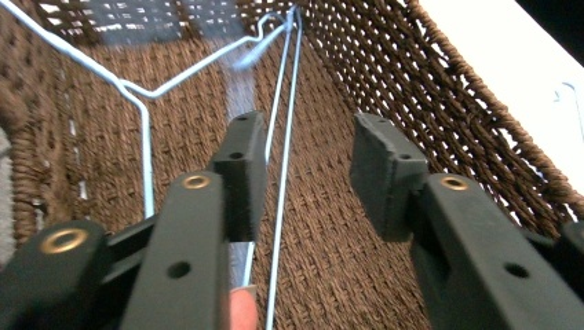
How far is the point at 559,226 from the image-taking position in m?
0.164

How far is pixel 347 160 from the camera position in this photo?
0.899ft

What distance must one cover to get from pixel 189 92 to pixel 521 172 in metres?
0.250

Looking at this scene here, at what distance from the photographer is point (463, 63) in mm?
194

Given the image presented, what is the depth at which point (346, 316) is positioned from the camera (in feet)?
0.668

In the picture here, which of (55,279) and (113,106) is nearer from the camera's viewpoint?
(55,279)

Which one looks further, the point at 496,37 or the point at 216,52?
the point at 496,37

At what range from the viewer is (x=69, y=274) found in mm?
52

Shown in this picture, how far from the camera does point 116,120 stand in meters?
0.227

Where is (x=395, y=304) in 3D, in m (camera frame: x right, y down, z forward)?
(0.077, 0.103, 0.218)

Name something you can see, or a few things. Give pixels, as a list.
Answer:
- hanger wire (278, 206)

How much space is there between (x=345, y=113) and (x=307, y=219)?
12.5 cm

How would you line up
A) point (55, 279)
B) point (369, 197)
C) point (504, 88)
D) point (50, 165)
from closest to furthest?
1. point (55, 279)
2. point (369, 197)
3. point (50, 165)
4. point (504, 88)

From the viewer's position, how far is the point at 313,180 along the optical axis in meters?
0.252

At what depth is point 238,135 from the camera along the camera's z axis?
0.095 metres

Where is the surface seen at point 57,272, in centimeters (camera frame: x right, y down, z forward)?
(-4.1, 1.9, 5.2)

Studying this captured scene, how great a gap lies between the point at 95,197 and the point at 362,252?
7.65 inches

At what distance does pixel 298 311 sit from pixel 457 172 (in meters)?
0.148
